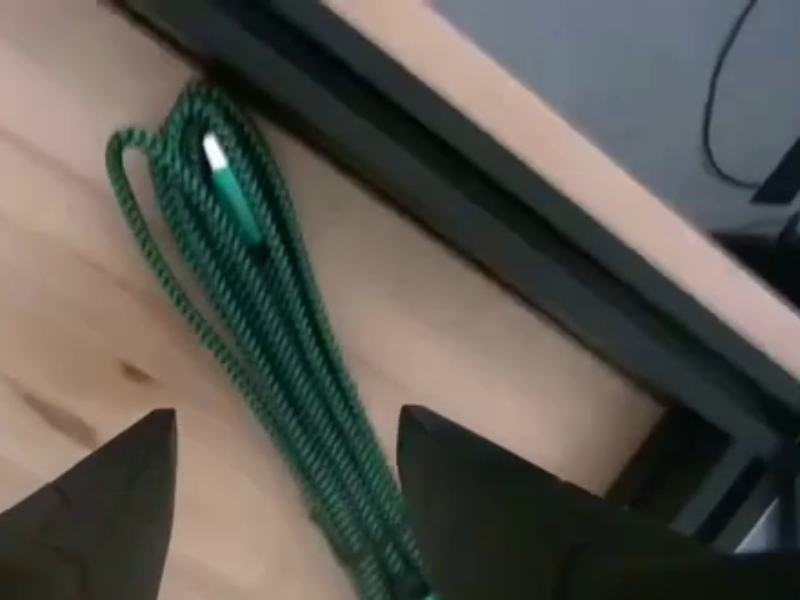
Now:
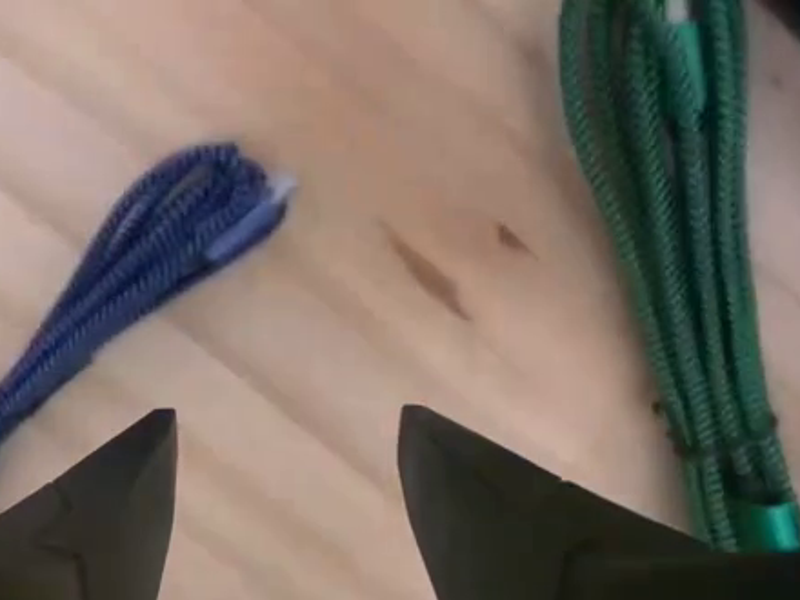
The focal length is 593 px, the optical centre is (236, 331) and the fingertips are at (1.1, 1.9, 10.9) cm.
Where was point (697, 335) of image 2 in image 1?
[317, 447]
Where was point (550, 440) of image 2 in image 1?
[231, 565]
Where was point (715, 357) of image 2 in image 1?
[340, 464]
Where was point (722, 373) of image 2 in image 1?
[352, 479]
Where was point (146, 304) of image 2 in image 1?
out of view
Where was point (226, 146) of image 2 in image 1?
out of view
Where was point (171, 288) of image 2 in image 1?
out of view
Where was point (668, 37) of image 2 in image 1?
[192, 183]
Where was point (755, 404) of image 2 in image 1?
[388, 503]
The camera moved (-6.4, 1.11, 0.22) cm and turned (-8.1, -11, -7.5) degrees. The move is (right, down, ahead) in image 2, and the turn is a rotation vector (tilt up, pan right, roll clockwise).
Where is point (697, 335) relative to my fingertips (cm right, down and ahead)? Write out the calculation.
Same point in image 1: (317, 447)
Lens distortion: small
With the camera's turn undone = (317, 447) rotated by (8.1, 11, 7.5) degrees = (424, 382)
Disparity in x = 424 - 697 = -273 px
Pixels from centre = 424 - 236 = 188 px
Depth = (focal length * move right - pixels from centre * move ahead) / disparity = (593 * (-6.4) - 188 * 0.22) / (-273) = (-3795.2 - 41.36) / (-273) = -3836.56 / (-273) = 14.1 cm
Right of the camera = (x - centre x) * depth / focal length = (697 - 236) * 14.1 / 593 = 11.0 cm
Down from the camera = (y - centre y) * depth / focal length = (335 - 331) * 14.1 / 593 = 0.1 cm
From the fingertips = (right, down, depth) - fingertips = (11.0, 0.1, 14.1) - (1.1, 1.9, 10.9) = (9.9, -1.8, 3.2) cm
Between the fingers? no
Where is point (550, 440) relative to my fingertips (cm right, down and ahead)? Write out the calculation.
Same point in image 1: (231, 565)
Lens distortion: small
With the camera's turn undone = (231, 565) rotated by (8.1, 11, 7.5) degrees = (319, 480)
Disparity in x = 319 - 550 = -231 px
Pixels from centre = 319 - 236 = 83 px
Depth = (focal length * move right - pixels from centre * move ahead) / disparity = (593 * (-6.4) - 83 * 0.22) / (-231) = (-3795.2 - 18.26) / (-231) = -3813.46 / (-231) = 16.5 cm
Right of the camera = (x - centre x) * depth / focal length = (550 - 236) * 16.5 / 593 = 8.7 cm
Down from the camera = (y - centre y) * depth / focal length = (440 - 331) * 16.5 / 593 = 3.0 cm
From the fingertips = (right, down, depth) - fingertips = (8.7, 3.0, 16.5) - (1.1, 1.9, 10.9) = (7.6, 1.1, 5.6) cm
Between the fingers? no
